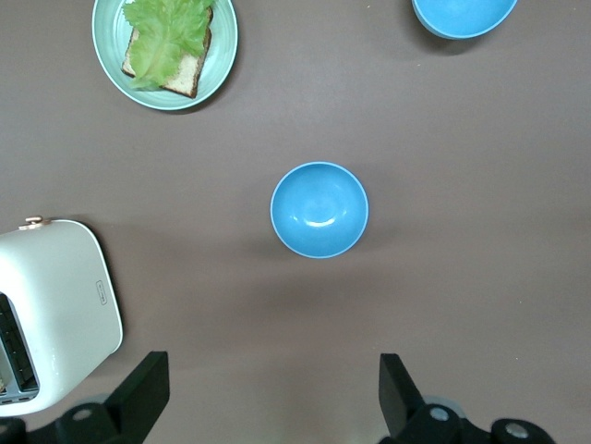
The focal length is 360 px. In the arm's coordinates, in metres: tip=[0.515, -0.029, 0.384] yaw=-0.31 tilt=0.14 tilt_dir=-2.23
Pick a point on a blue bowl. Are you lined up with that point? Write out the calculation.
Blue bowl: pixel (319, 201)
Going straight down, the gripper lands at: (303, 211)
Error right in the image ≈ 0.022 m
Error up in the image ≈ 0.016 m
Image right, in the arm's axes = (cos(yaw), sin(yaw)) = (cos(-0.31), sin(-0.31)) = (0.952, -0.305)
Image up, in the arm's axes = (-sin(yaw), cos(yaw)) = (0.305, 0.952)
Move = error right × image right + error up × image up = 0.022 × (0.952, -0.305) + 0.016 × (0.305, 0.952) = (0.026, 0.009) m
Target = tip + move = (0.515, -0.029) + (0.026, 0.009) = (0.541, -0.020) m
Distance to move = √(0.026² + 0.009²) = 0.028 m
Lined up (within 0.02 m)? 0.028 ≥ 0.02, so no
